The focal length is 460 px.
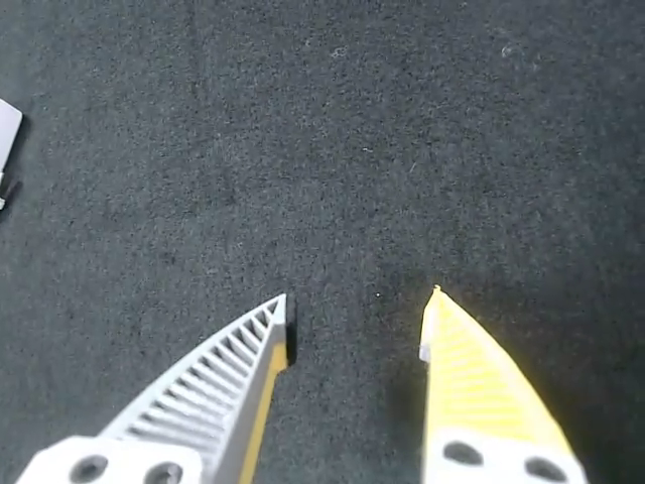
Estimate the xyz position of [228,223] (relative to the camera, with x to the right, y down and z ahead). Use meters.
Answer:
(-0.034, -0.005, 0.185)

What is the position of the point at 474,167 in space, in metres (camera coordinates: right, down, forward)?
(0.056, -0.023, 0.157)

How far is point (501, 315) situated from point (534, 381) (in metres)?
0.02

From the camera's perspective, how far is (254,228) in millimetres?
180

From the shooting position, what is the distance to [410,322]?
5.80 inches

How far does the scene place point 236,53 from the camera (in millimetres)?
216

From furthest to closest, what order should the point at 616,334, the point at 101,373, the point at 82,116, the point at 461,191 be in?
the point at 82,116 > the point at 101,373 > the point at 461,191 > the point at 616,334

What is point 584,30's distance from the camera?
160mm

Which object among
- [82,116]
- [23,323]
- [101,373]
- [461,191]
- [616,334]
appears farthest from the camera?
[82,116]

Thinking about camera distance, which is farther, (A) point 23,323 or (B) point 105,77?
(B) point 105,77

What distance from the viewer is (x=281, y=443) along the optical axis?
0.15 m

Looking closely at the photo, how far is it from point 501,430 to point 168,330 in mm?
133

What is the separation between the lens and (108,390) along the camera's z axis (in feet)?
0.59

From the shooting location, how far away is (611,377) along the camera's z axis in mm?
124

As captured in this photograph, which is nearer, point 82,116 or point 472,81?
point 472,81

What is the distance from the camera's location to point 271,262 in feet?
0.56

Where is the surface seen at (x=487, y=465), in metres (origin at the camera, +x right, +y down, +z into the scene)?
(0.027, 0.035, 0.070)

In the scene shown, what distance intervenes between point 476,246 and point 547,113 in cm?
5.2

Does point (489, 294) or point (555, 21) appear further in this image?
point (555, 21)

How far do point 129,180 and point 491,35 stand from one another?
164mm

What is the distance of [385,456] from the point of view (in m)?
0.14

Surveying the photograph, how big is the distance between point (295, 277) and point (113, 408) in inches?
3.42

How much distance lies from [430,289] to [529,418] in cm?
6.9
